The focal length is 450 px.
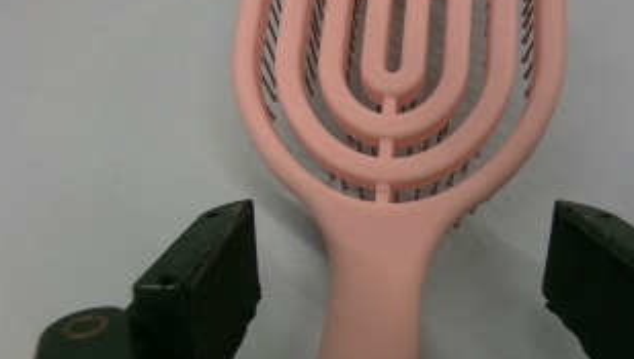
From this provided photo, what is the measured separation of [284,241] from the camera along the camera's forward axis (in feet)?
0.39

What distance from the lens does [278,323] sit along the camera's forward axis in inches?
4.46

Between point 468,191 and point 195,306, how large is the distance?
5.8cm

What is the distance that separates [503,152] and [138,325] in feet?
0.23

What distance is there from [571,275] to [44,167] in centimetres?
13.8

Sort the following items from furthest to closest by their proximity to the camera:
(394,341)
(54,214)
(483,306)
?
(54,214), (483,306), (394,341)

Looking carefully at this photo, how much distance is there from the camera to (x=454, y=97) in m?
0.08

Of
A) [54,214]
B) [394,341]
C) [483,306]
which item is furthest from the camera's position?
[54,214]

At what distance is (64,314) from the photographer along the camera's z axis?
120mm

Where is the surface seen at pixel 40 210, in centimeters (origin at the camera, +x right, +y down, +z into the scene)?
(-7.6, 0.9, 13.0)

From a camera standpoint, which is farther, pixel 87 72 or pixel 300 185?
pixel 87 72

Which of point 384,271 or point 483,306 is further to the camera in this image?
point 483,306

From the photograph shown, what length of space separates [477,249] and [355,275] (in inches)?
1.62

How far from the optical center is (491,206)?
11.7 cm

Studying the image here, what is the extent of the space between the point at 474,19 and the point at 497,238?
6.9 cm

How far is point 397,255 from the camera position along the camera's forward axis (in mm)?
89

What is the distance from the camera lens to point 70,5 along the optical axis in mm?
153

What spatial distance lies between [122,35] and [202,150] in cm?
4.8

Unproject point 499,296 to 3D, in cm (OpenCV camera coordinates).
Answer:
(4.7, 3.0, 10.9)

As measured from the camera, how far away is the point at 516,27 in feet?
0.27

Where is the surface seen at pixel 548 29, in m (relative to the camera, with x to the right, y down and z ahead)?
(0.043, -0.028, 0.080)

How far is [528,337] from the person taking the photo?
10.5 cm

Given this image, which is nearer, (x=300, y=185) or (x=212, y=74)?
(x=300, y=185)
